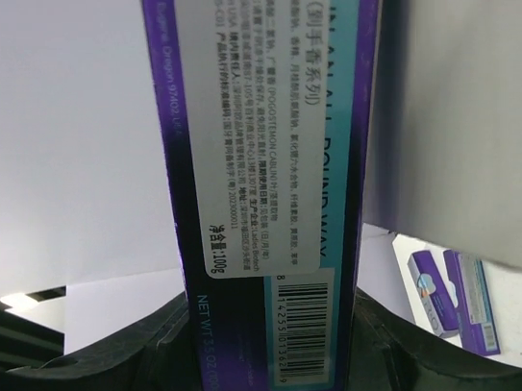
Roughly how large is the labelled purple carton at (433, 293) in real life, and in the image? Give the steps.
True size ≈ 19.0 cm
Opposite edges: (417, 252), (450, 335)
Size in pixels = sqrt((450 - 417)^2 + (335 - 252)^2) = 89 px
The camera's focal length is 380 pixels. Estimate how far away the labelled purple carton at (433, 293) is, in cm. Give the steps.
Distance = focal length * true size / size in pixels = 380 * 19.0 / 89 = 81.1 cm
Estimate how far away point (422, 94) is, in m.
0.071
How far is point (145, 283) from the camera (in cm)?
106.9
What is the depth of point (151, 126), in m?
0.604
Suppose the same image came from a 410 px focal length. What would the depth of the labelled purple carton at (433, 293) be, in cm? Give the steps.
Distance = focal length * true size / size in pixels = 410 * 19.0 / 89 = 87.5 cm
